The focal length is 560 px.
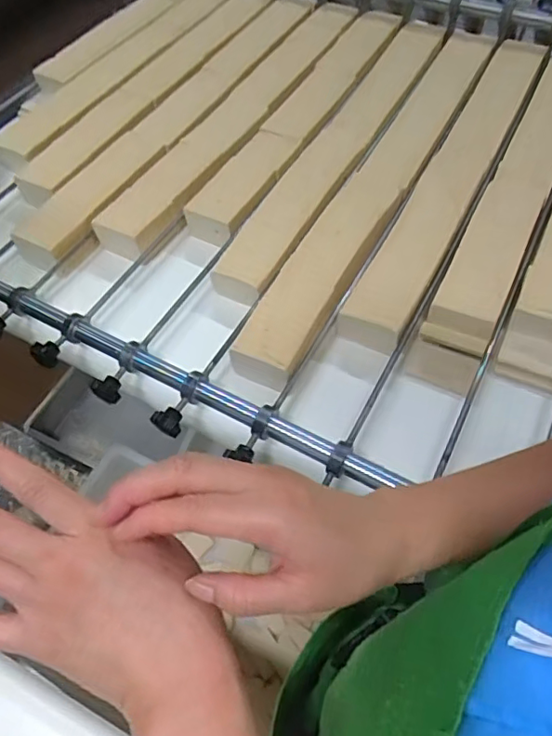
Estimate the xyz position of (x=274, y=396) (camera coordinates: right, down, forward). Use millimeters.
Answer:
(-2, 35, 684)

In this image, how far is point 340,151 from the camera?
0.85 m

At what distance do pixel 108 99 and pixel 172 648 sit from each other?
98.6 centimetres

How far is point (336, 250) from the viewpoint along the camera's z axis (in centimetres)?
74.7

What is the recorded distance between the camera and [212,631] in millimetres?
260

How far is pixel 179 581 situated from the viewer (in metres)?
0.27

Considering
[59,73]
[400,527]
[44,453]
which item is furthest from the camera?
[44,453]

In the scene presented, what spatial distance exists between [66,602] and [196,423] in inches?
16.67

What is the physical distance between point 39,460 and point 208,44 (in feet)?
3.94

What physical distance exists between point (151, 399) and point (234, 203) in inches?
12.22

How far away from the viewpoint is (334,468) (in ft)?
1.89

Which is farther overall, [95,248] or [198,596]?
[95,248]

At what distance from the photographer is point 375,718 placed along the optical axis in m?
0.28

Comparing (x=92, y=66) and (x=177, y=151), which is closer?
(x=177, y=151)

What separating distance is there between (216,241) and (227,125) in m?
0.26

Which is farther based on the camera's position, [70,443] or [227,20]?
[70,443]

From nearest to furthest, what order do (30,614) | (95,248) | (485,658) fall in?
(485,658)
(30,614)
(95,248)

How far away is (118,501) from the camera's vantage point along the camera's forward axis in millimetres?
265

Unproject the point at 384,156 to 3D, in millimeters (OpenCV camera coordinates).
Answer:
(158, -309, 819)

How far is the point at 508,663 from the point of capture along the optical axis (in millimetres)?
218

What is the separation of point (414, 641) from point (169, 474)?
0.15m

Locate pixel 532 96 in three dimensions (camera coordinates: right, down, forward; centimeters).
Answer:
(40.7, -43.2, 88.9)

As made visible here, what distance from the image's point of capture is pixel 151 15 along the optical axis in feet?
3.56
